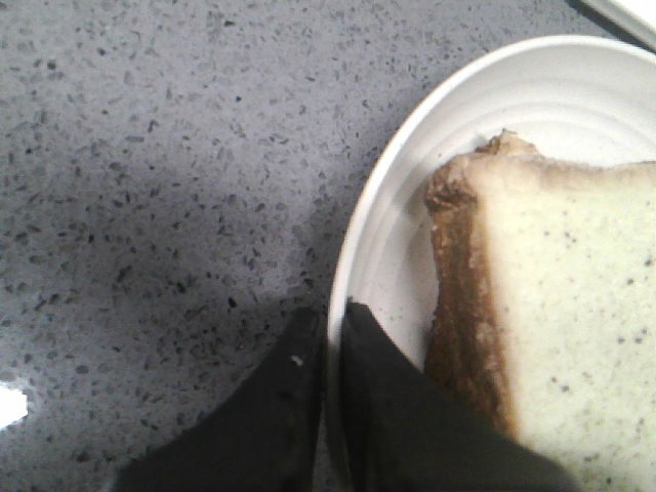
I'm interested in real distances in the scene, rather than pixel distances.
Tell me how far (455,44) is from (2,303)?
0.149 m

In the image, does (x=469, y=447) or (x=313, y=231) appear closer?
(x=469, y=447)

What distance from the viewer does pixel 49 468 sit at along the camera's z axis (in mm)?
103

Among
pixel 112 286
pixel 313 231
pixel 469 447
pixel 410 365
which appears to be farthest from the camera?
pixel 313 231

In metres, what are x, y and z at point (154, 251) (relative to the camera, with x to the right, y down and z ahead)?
(-0.041, 0.007, 0.118)

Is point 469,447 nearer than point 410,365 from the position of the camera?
Yes

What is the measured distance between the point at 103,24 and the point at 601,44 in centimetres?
14.7

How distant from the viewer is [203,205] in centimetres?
12.5

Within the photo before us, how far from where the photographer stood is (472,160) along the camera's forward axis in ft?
0.406

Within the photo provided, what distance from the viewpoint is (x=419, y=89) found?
0.160 meters

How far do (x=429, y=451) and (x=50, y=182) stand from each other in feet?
0.316

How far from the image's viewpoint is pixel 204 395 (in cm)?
11.7

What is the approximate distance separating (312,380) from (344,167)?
6.7 cm

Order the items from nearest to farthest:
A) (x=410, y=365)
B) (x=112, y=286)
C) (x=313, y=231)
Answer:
(x=410, y=365) → (x=112, y=286) → (x=313, y=231)

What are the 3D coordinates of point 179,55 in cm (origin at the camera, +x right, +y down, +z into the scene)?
(-3.8, -4.3, 13.0)

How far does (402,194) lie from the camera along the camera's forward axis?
0.155 m

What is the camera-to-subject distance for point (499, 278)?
11.5cm

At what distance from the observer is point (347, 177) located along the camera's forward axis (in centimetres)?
14.4

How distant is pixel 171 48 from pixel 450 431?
110 mm

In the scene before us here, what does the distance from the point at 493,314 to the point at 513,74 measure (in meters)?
0.085

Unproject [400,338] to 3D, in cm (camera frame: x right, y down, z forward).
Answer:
(2.0, 3.3, 14.2)

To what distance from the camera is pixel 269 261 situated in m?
0.130
